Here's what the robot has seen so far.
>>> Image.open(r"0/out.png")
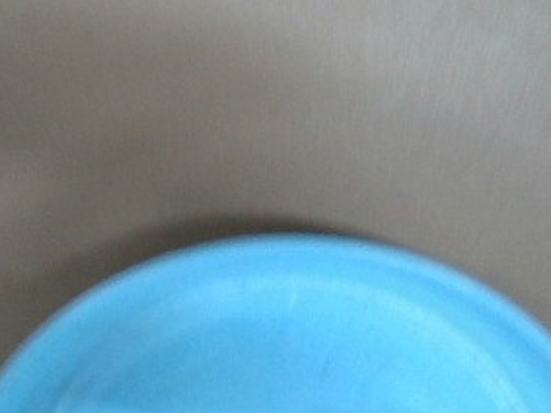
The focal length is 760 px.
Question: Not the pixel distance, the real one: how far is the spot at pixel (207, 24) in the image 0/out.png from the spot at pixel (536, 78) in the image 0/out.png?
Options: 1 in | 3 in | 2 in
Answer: 3 in

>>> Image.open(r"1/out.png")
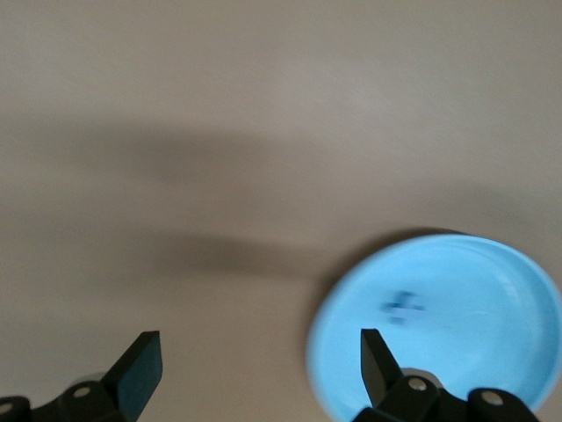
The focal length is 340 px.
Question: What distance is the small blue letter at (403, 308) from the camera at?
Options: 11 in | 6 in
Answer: 11 in

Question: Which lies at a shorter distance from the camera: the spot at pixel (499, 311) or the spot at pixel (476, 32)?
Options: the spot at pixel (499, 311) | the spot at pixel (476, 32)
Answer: the spot at pixel (476, 32)

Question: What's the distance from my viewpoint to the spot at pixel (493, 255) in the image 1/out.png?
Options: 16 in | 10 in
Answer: 10 in

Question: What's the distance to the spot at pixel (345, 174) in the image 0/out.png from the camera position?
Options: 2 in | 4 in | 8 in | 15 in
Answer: 8 in

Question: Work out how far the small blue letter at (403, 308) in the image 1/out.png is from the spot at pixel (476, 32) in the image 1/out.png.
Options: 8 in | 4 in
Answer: 8 in

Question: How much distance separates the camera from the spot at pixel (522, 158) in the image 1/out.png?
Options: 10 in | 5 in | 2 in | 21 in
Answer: 10 in

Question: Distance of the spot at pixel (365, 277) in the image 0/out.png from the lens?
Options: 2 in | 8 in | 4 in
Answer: 8 in

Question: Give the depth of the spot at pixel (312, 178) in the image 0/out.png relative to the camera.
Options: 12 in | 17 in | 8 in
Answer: 8 in

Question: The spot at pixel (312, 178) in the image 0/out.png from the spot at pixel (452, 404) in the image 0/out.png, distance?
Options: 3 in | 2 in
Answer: 3 in

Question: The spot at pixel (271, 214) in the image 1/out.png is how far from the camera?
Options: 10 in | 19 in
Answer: 10 in

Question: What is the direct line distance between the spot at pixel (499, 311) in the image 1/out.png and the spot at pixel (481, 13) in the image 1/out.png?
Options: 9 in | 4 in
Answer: 9 in

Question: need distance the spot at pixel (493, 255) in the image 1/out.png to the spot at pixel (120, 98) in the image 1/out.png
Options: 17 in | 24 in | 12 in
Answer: 12 in

